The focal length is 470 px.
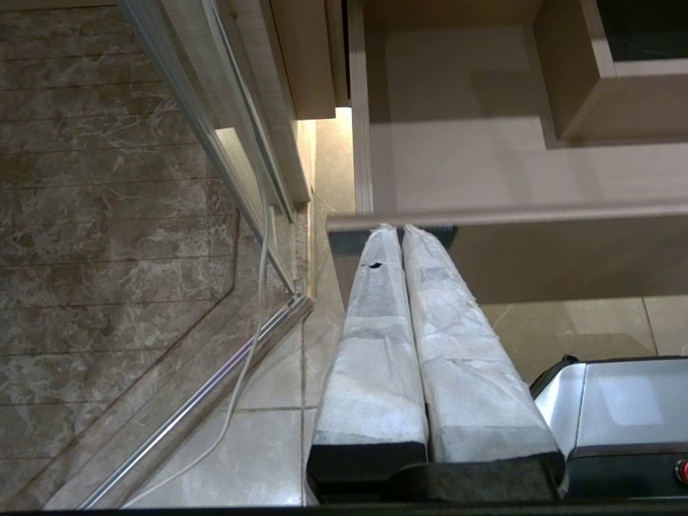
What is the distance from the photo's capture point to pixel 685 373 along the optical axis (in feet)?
1.646

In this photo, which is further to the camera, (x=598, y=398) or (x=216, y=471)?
(x=216, y=471)

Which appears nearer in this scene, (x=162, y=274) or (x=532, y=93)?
(x=532, y=93)

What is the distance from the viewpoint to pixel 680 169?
57.4 centimetres

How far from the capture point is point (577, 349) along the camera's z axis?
2.478 ft

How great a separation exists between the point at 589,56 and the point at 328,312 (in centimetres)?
52.8

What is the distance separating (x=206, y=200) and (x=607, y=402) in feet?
2.356

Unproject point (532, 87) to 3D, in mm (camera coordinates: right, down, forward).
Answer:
(254, -232, 632)

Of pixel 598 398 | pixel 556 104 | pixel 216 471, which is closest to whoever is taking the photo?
pixel 598 398

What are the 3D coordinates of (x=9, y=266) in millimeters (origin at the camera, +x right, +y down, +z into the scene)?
(-590, 16, 821)

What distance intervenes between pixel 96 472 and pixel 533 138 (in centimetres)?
78.0

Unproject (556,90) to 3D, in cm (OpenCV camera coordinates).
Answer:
(27.0, -21.4, 59.3)

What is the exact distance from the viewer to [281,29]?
54.8 cm

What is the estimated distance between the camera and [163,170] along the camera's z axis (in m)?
0.898

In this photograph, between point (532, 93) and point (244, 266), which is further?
point (244, 266)

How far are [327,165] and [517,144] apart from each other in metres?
0.404

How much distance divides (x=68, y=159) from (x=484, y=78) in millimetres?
779

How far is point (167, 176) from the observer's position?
893 mm

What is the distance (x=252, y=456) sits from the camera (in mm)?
705

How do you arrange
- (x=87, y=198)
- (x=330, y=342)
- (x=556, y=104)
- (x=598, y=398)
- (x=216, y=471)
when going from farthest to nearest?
(x=87, y=198)
(x=330, y=342)
(x=216, y=471)
(x=556, y=104)
(x=598, y=398)

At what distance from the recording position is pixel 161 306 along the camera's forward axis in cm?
78.6

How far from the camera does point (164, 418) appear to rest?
70.6cm
